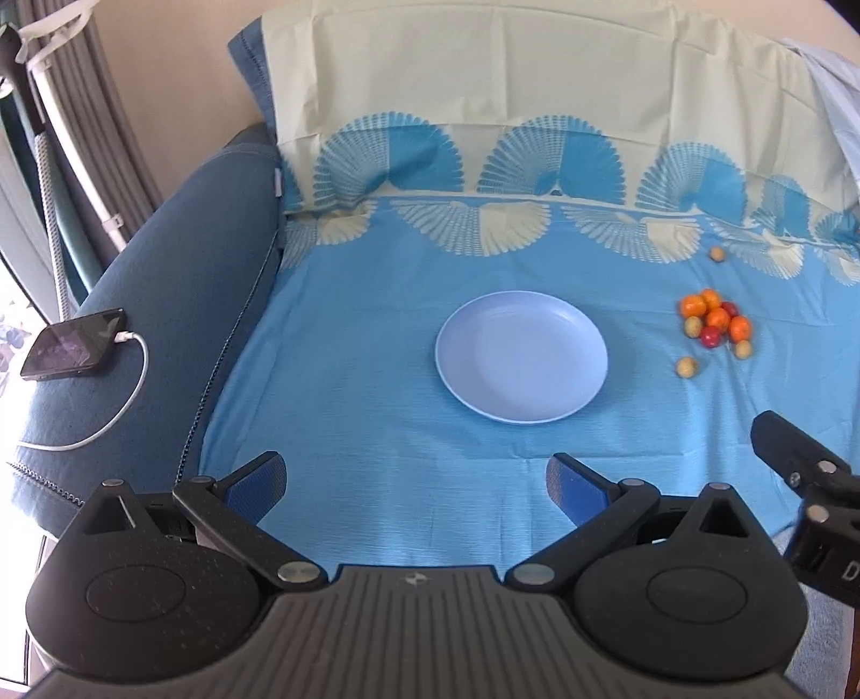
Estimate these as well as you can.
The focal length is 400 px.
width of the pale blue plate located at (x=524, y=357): 198 millimeters.
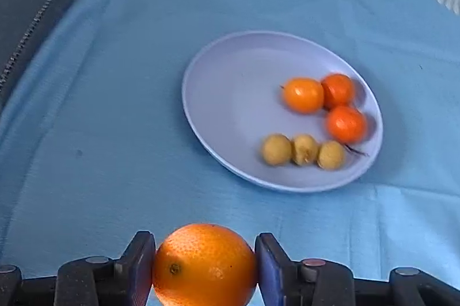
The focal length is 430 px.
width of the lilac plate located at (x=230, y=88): 197 millimeters.
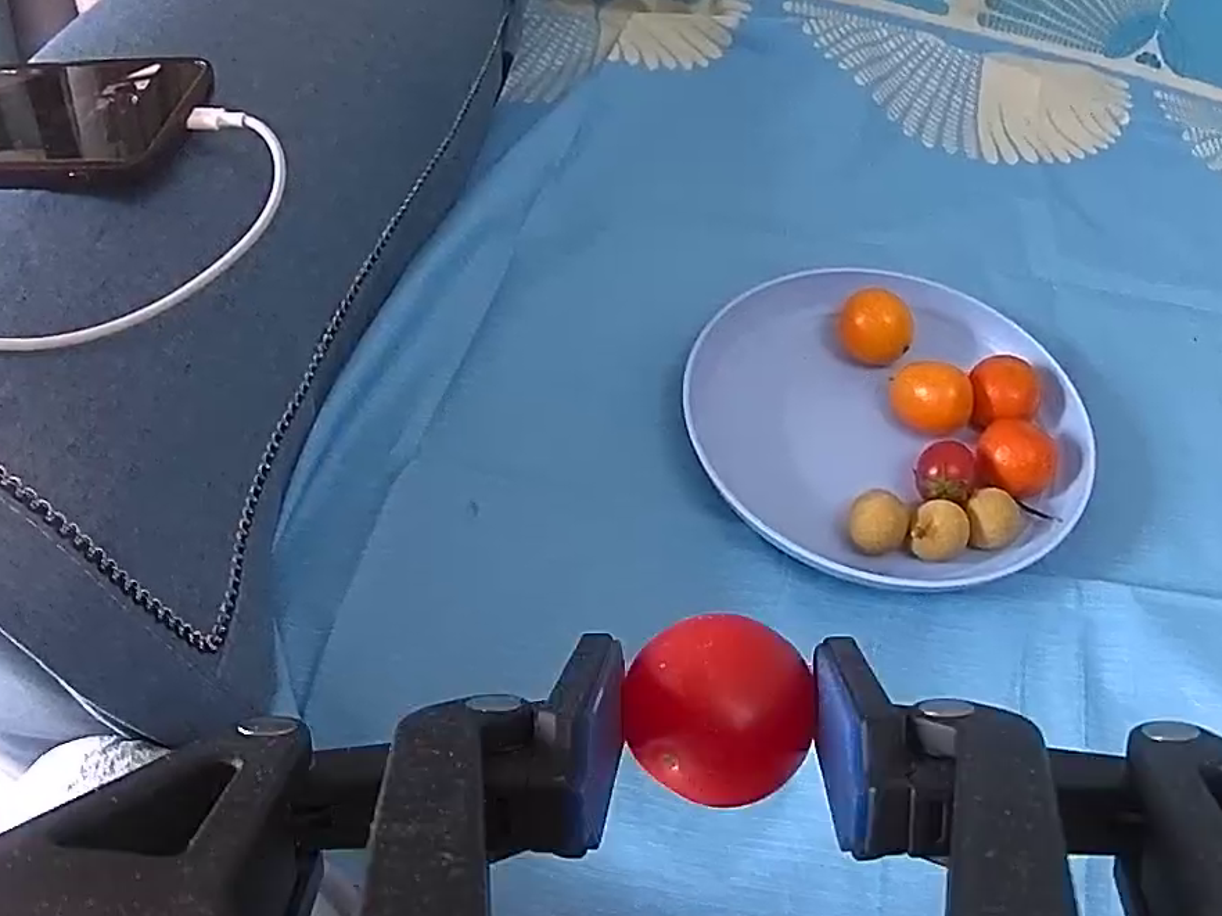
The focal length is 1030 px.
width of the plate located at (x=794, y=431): 198 millimeters.
